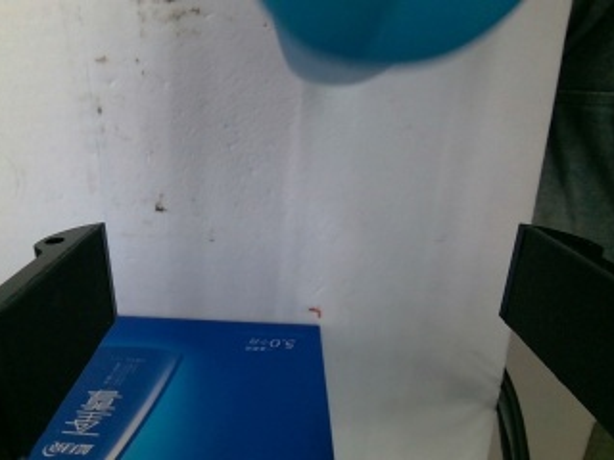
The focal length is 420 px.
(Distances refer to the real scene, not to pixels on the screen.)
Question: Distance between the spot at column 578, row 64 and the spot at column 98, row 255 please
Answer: About 38.4 centimeters

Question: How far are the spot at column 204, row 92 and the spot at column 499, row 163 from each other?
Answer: About 20.1 centimeters

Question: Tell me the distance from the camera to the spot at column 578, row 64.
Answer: About 34.1 centimeters

